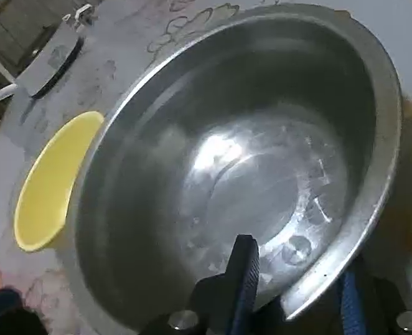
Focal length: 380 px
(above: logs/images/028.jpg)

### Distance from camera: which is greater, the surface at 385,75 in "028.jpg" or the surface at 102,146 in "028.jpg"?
surface at 102,146 in "028.jpg"

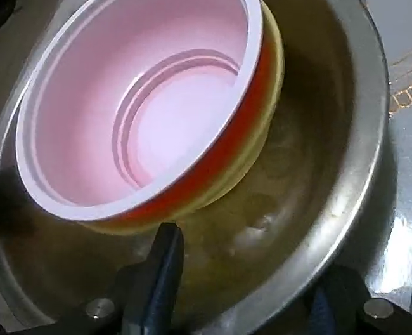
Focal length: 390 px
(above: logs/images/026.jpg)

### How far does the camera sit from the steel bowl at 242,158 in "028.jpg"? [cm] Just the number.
20.5

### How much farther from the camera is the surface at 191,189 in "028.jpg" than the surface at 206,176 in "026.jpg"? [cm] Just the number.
9.9

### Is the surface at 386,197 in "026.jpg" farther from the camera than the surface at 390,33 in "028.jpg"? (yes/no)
no

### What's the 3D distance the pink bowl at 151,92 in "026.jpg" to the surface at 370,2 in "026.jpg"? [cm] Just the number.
11.9

